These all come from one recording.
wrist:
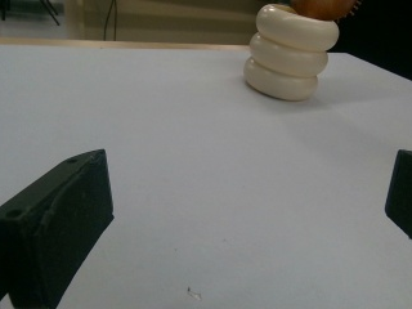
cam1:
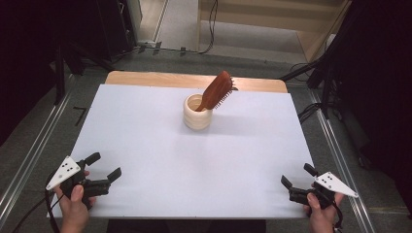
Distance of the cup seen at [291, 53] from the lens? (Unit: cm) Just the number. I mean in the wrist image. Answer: 32.6
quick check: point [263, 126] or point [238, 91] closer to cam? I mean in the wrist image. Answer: point [263, 126]
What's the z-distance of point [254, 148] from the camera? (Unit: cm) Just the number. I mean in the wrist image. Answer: 25.4
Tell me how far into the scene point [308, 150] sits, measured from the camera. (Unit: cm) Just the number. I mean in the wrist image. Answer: 26.8
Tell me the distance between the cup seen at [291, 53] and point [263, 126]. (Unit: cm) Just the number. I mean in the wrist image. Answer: 10.5
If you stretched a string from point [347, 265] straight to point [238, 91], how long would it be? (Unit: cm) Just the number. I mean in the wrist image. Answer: 24.6
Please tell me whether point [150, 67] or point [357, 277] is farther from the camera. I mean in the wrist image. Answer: point [150, 67]
